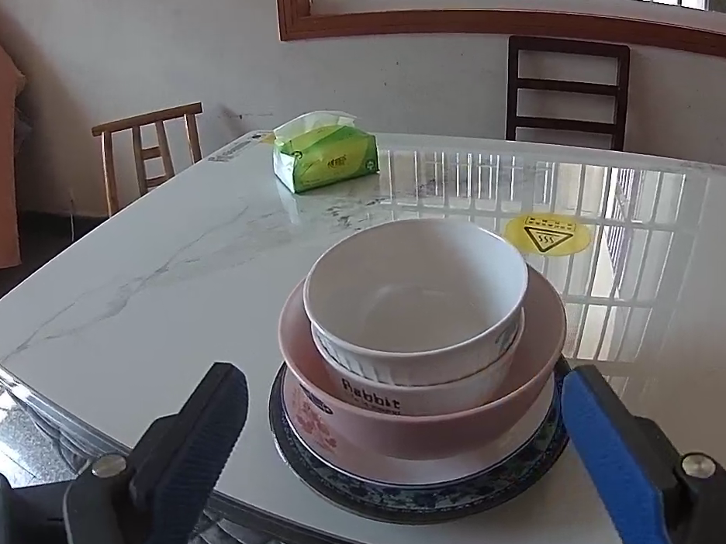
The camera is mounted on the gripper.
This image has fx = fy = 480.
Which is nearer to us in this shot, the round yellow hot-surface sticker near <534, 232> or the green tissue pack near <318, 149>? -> The round yellow hot-surface sticker sits closer.
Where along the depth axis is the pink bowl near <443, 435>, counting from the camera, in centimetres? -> 19.3 centimetres, roughly.
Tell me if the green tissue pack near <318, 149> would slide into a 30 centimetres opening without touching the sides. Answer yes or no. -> Yes
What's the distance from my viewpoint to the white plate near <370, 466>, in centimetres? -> About 21.7 centimetres.
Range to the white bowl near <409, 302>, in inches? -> I'd estimate 10.2 inches.
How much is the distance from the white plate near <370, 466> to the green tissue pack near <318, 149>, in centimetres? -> The distance is about 47.7 centimetres.
